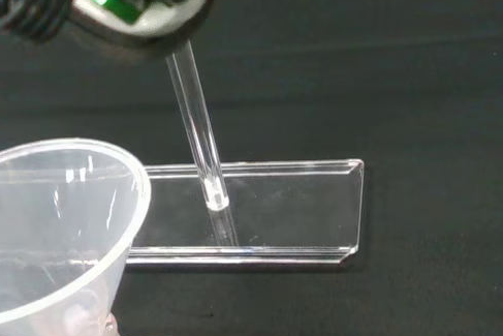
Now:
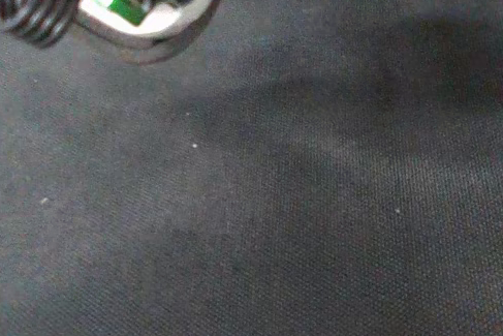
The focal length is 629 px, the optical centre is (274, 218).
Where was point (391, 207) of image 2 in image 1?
out of view
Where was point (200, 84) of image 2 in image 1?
out of view
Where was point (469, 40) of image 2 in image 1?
out of view
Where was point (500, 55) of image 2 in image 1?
out of view
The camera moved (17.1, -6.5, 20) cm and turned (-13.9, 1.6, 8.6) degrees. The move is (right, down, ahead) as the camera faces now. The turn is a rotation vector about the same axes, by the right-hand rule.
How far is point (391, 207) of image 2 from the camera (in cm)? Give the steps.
In image 1: out of view, so can't triangulate
Depth by eye ≈ 13.5 cm
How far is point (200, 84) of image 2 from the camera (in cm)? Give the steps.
In image 1: out of view, so can't triangulate
Depth by eye ≈ 17.1 cm
